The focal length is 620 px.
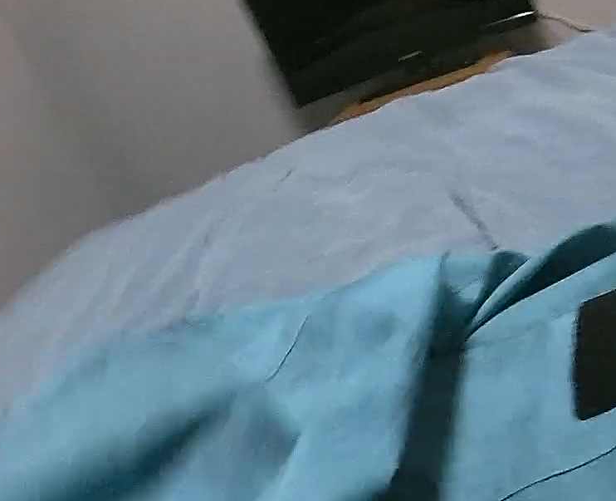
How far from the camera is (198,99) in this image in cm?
221.2

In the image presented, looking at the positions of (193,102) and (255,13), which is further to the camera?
(193,102)

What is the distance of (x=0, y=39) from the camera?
2.31m

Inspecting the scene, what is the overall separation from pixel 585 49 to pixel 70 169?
86.78 inches

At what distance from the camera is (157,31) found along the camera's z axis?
2149 mm

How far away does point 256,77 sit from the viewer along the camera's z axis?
6.847 feet

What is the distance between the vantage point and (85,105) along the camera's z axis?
240.3 cm

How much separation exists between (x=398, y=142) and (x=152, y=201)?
188.6 cm

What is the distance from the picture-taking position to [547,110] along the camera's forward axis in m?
0.62

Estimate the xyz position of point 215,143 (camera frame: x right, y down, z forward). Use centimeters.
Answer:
(-34.4, -40.3, 226.4)

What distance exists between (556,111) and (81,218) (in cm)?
222.9

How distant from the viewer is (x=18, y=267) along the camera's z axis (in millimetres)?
2203

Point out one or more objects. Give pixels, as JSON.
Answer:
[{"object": "teal jacket", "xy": [233, 410]}]

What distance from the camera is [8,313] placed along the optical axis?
115.3cm

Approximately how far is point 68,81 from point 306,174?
1955 millimetres

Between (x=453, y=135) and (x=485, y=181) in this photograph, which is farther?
(x=453, y=135)

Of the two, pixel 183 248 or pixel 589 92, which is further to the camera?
pixel 183 248

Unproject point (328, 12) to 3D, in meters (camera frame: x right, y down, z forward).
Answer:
(0.040, -0.705, 1.737)
